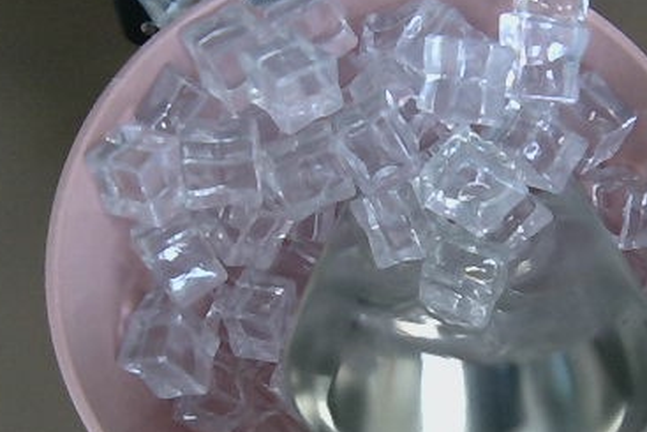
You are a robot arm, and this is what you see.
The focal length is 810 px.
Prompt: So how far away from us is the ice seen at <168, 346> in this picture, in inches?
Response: 10.2 inches

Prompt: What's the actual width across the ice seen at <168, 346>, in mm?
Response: 31 millimeters

